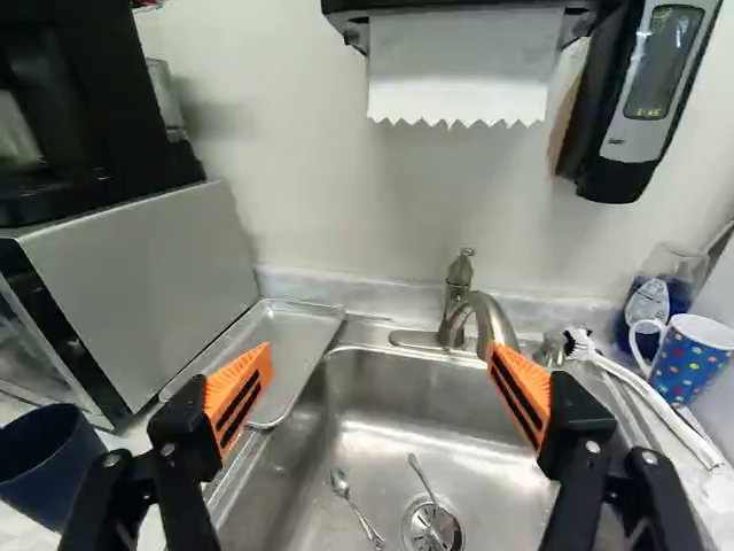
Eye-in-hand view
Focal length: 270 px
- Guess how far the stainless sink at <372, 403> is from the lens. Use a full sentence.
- From the viewpoint of this photo, the stainless sink at <372, 403> is 63.6 cm away.
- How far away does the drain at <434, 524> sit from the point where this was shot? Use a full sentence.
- From the viewpoint of this photo, the drain at <434, 524> is 49.5 cm away.
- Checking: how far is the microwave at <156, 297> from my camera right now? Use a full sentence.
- Relative to the camera, the microwave at <156, 297> sits at a depth of 43.0 cm.
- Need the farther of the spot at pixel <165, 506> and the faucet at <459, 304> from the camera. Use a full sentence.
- Ranking the spot at pixel <165, 506> and the faucet at <459, 304> by depth, the farther comes out as the faucet at <459, 304>.
